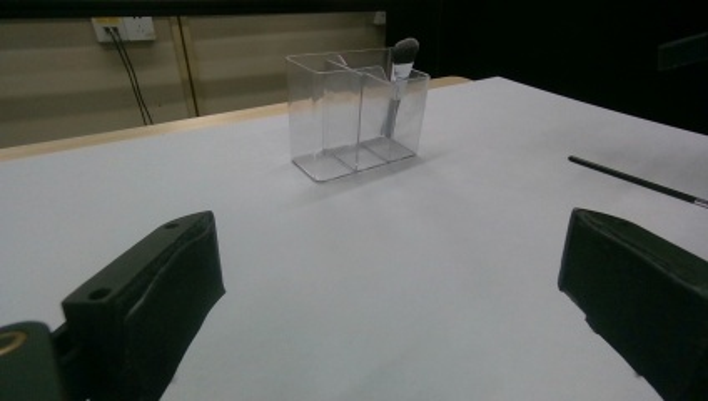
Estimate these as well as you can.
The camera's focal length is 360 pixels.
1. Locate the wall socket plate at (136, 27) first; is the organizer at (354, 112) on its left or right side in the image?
right
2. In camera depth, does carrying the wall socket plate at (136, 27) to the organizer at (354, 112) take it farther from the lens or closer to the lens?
closer
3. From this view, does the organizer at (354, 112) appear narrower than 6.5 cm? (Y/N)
N
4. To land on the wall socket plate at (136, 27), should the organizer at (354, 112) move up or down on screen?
up
